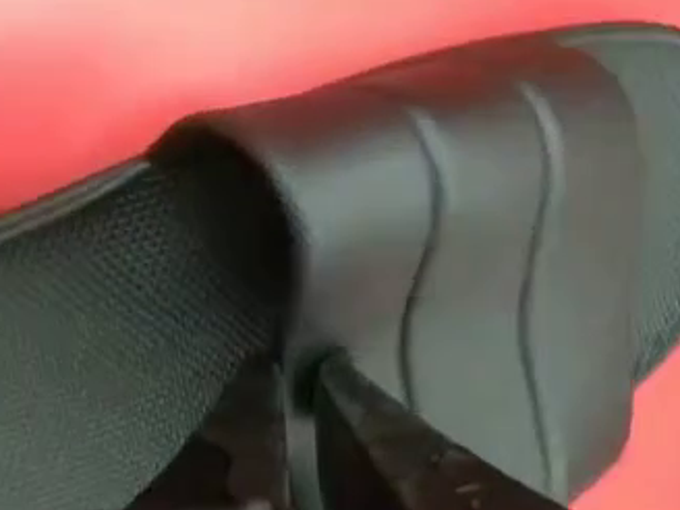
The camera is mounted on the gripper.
In this picture, how far from the camera is the point at [318, 338]? (in cm) Answer: 11 cm
What's the range from the camera to the point at [637, 164]? (in cm) Answer: 16 cm
Looking at this photo, what's the depth of the point at [264, 438]? (in cm) Answer: 7 cm
